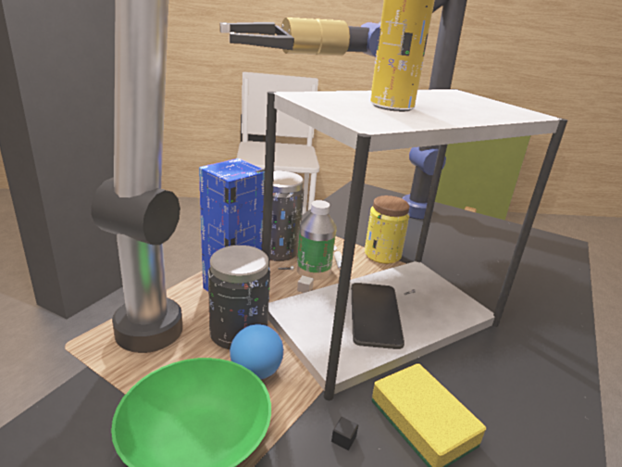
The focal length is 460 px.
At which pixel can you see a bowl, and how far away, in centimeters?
[192,416], 51.8 centimeters

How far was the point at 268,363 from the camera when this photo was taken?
0.547m

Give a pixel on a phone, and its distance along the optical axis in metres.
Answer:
(376, 316), 0.672 metres

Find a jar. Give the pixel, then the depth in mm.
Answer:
(387, 229), 820 mm

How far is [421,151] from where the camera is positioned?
3.295ft

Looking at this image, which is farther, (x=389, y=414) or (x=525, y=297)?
(x=525, y=297)

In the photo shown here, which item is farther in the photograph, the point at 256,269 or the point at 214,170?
the point at 214,170

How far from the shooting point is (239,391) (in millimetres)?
536

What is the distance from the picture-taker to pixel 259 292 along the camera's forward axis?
586 millimetres

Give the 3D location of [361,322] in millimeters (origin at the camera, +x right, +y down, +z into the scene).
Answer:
(73, 129, 655)

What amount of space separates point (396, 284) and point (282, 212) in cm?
23.0

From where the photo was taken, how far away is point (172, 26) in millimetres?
2578

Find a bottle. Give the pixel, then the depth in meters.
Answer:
(317, 243), 0.758 meters

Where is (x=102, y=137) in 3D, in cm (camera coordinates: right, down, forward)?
(-79.9, -36.7, 178.8)

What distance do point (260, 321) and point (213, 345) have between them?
3.04 inches

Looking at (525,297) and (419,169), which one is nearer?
(525,297)

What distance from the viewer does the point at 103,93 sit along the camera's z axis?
173.6cm

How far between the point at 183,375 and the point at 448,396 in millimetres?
314

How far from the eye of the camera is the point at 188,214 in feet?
9.273

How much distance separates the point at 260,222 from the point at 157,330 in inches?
8.19

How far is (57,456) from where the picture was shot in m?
0.471
